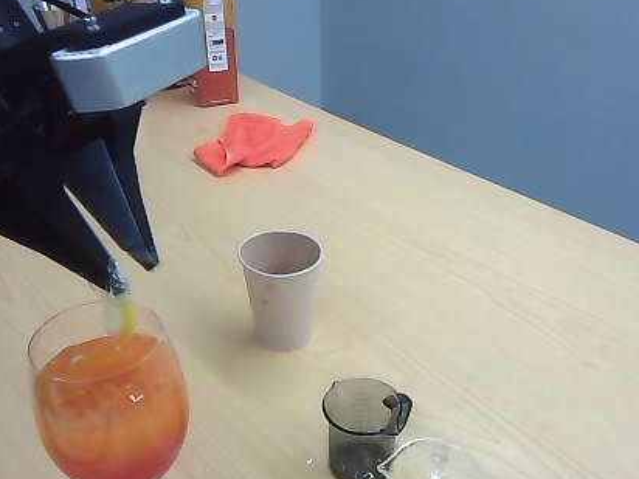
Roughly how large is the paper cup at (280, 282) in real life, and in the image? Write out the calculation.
True size ≈ 10.9 cm
Endpoints: (280, 231), (280, 349)
Apparent size = 349 - 231 = 118 px
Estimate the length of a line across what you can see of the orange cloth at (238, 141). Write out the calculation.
True size ≈ 17.0 cm
Endpoints: (193, 149), (310, 131)
Apparent size = √((310 - 193)² + (149 - 131)²) = 118 px
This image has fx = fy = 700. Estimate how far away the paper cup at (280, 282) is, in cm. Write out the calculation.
Depth = focal length × true size / apparent size = 700 × 10.9 / 118 = 64.7 cm
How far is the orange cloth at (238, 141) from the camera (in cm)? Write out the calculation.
Depth = focal length × true size / apparent size = 700 × 17.0 / 118 = 100.8 cm
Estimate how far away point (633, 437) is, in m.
0.579
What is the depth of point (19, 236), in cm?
33.7
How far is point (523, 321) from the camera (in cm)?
70.3
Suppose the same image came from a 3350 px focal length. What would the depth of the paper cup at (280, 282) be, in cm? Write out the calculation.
Depth = focal length × true size / apparent size = 3350 × 10.9 / 118 = 309.4 cm
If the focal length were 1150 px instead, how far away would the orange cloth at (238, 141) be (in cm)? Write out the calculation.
Depth = focal length × true size / apparent size = 1150 × 17.0 / 118 = 165.7 cm
